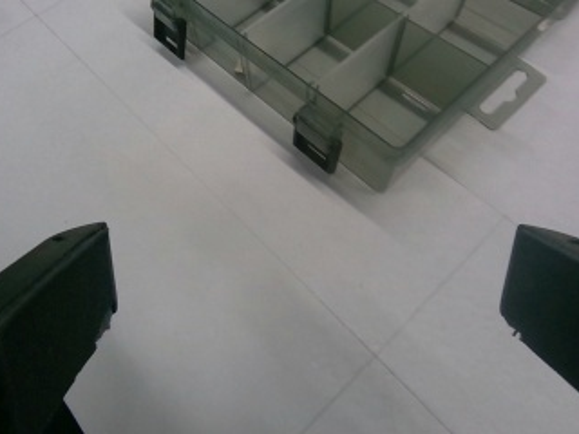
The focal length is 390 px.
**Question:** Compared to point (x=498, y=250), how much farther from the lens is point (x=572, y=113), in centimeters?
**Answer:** Something like 3.1 cm.

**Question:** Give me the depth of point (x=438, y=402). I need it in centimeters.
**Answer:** Somewhere near 15.9 cm.

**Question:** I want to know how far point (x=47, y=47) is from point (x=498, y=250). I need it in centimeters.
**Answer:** Estimated: 29.0 cm.

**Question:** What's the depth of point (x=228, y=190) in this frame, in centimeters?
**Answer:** Depth: 20.0 cm.

